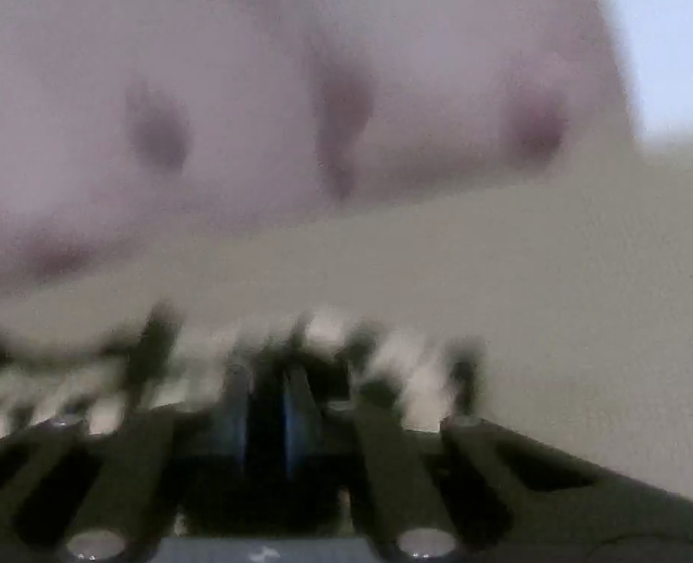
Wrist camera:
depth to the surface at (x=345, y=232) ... 43 centimetres
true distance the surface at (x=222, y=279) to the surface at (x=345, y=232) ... 10 centimetres
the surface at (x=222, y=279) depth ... 41 centimetres
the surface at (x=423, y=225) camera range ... 40 centimetres
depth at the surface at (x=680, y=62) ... 35 centimetres
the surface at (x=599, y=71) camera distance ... 36 centimetres
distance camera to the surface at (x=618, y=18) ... 34 centimetres
